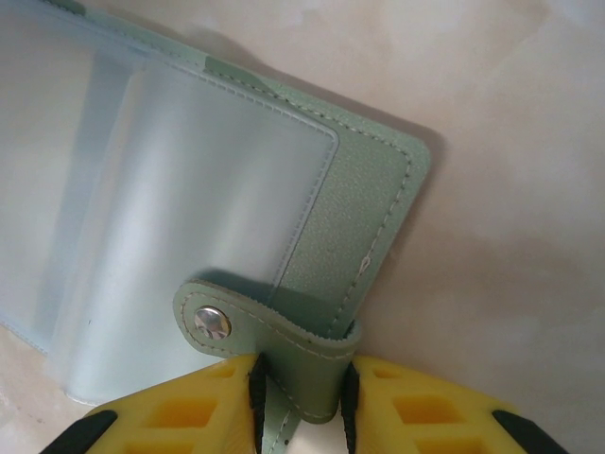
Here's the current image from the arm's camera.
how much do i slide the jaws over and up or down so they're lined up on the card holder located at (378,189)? It needs 1.6 cm right and 4.5 cm up.
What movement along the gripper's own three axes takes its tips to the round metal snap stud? 2.2 cm left, 1.3 cm up and 0.3 cm forward to get there.
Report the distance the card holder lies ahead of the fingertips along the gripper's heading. The card holder: 0.7 cm.
